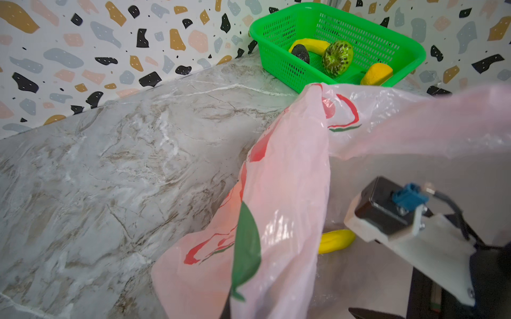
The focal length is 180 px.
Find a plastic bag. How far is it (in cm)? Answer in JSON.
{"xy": [343, 121], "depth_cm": 17.1}
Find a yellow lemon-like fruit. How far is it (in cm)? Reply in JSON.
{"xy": [378, 73], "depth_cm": 42.4}
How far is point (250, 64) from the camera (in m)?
0.544
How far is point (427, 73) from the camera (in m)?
0.503
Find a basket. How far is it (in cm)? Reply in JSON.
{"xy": [309, 20], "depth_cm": 54.3}
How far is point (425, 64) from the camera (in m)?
0.501
